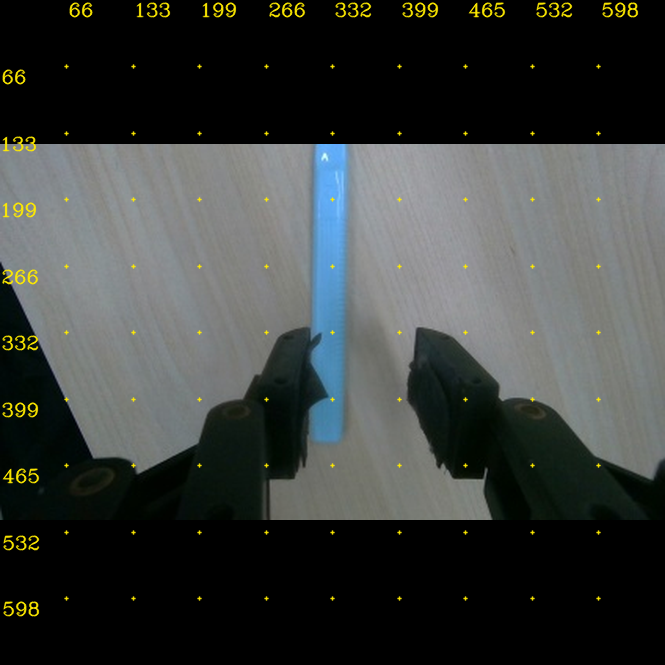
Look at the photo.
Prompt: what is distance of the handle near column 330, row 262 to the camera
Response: 0.129 m

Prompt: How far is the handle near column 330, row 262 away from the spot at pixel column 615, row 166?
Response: 0.110 m

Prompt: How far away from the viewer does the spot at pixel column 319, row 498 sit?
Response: 0.146 m

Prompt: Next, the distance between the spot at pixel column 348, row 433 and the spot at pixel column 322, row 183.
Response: 0.098 m

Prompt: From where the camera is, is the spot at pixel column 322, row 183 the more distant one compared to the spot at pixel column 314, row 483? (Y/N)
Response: N

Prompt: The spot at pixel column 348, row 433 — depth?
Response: 0.141 m

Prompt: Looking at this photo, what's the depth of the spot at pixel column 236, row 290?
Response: 0.134 m

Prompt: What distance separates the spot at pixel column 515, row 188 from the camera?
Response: 0.126 m

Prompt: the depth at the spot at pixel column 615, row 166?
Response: 0.124 m

